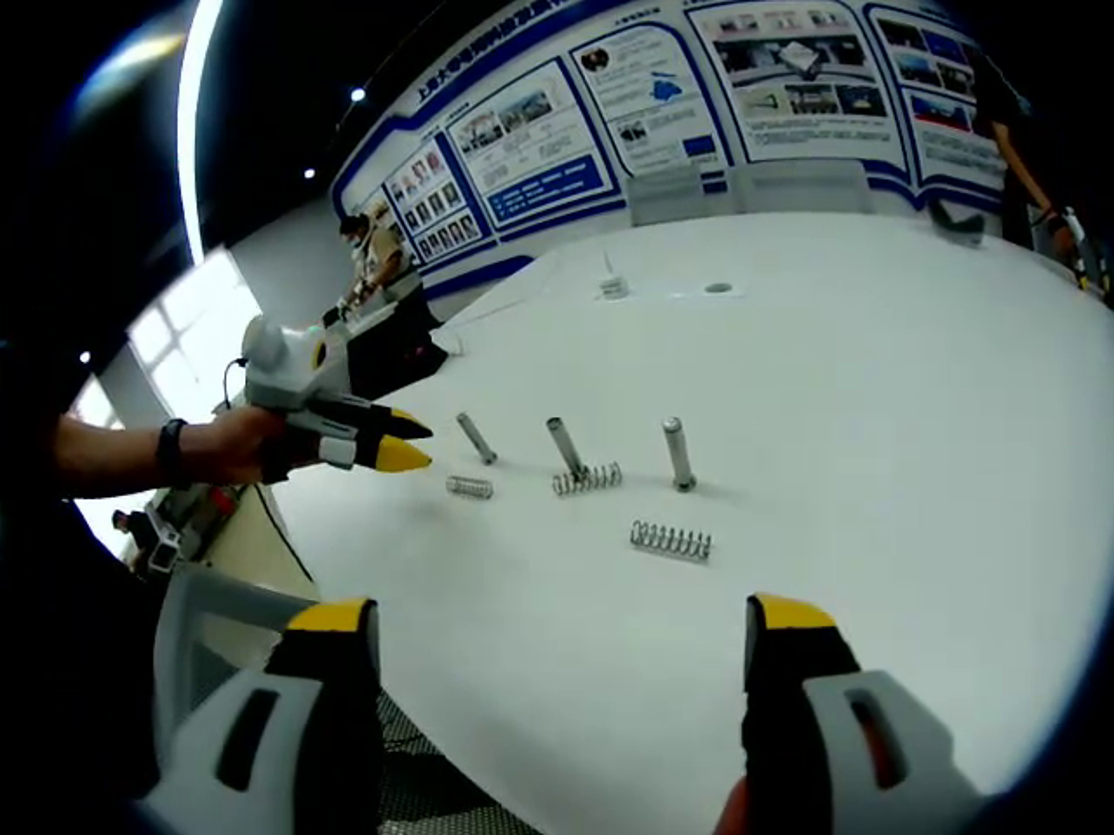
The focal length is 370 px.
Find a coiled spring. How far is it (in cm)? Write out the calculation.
Position in the image: (601, 477)
Edges: (554, 486), (621, 473)
Size in the image = sqrt((621 - 554)^2 + (486 - 473)^2) = 68 px
Actual size ≈ 5.5 cm
Distance from the camera = focal length * actual size / size in the image = 370 * 5.5 / 68 = 29.9 cm
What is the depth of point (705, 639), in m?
0.161
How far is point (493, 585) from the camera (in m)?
0.241
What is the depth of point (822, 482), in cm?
19.8
